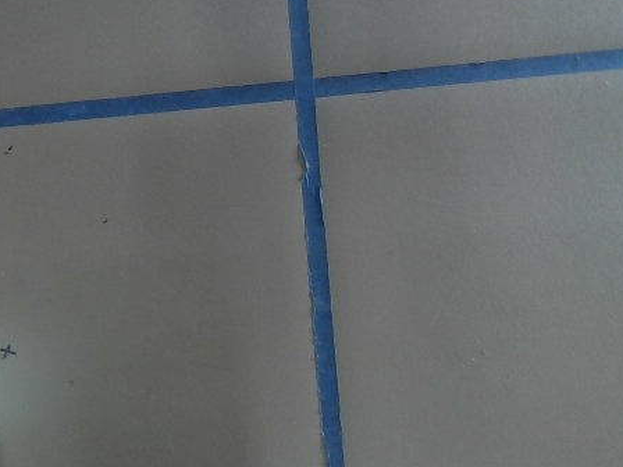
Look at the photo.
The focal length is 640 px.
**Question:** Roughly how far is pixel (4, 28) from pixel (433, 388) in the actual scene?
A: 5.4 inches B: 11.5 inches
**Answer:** B: 11.5 inches

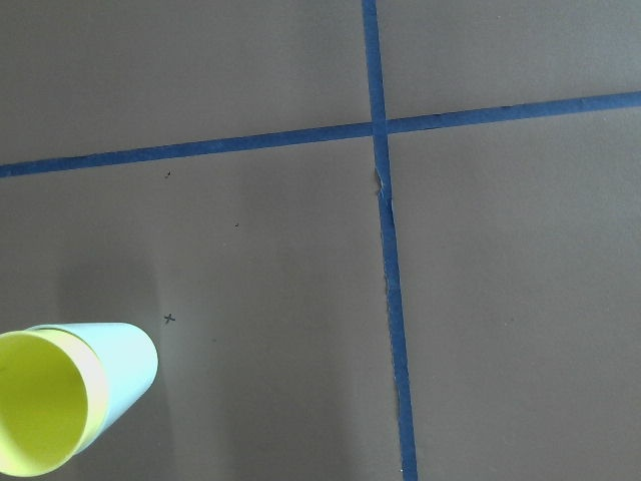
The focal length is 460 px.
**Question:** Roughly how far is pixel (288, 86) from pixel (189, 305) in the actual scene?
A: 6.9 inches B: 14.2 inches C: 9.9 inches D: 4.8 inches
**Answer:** A: 6.9 inches

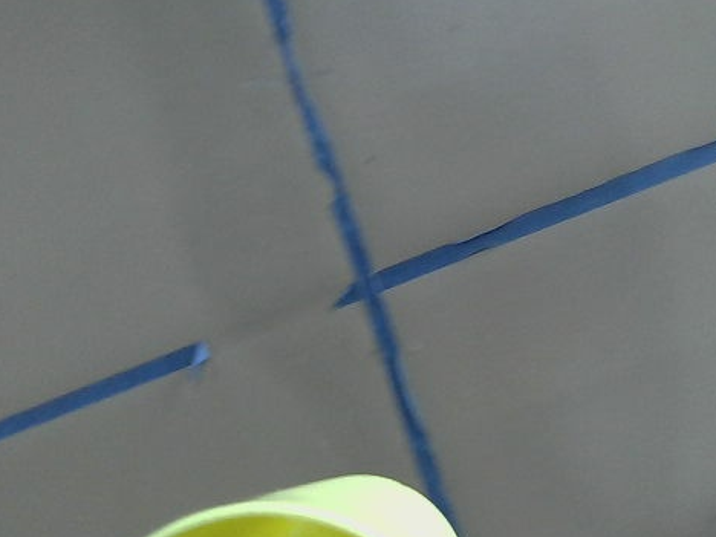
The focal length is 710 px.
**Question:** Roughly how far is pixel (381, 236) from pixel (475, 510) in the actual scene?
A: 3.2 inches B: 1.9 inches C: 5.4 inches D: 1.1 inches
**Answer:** C: 5.4 inches

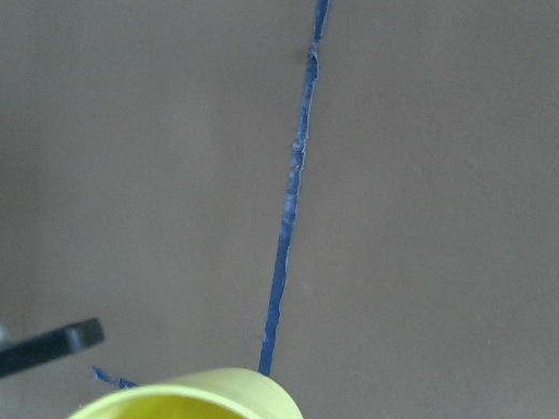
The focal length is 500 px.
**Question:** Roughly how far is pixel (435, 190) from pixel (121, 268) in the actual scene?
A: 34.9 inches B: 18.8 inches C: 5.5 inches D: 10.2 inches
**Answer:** D: 10.2 inches

